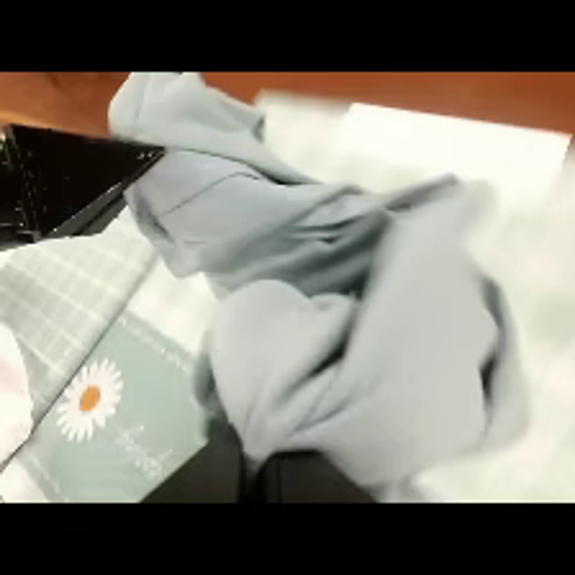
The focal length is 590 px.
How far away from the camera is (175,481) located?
141mm
